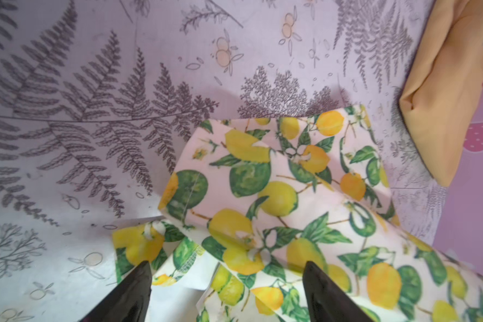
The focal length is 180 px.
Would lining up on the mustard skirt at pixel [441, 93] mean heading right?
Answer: yes
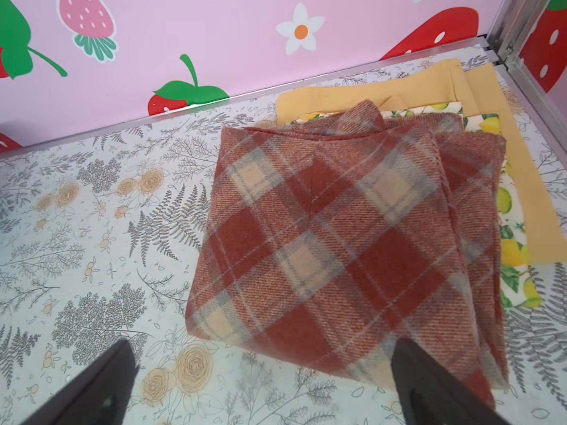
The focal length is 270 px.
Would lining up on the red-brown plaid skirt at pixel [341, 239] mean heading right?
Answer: yes
